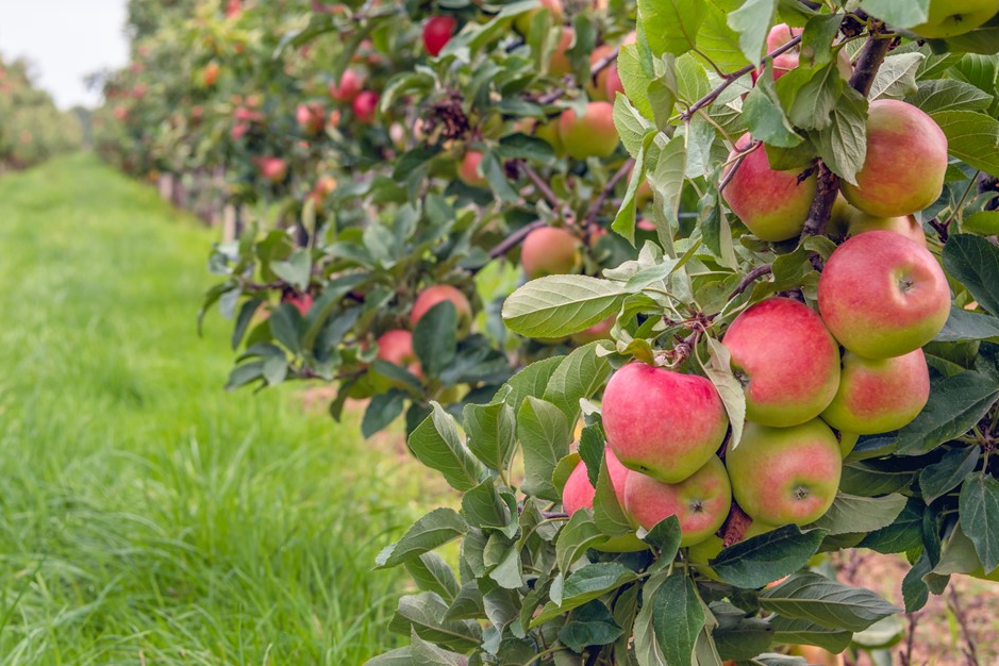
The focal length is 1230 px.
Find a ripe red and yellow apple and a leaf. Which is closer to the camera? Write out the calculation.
Ripe red and yellow apple: at (883, 295), depth ≈ 66.0 cm
Leaf: at (827, 603), depth ≈ 83.0 cm
Depths: 66.0 < 83.0
Closer to the camera: ripe red and yellow apple
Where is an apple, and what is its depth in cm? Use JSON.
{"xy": [662, 421], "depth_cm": 68.2}
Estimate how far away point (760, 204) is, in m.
0.728
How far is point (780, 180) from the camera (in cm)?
71.9
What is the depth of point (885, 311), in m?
0.660
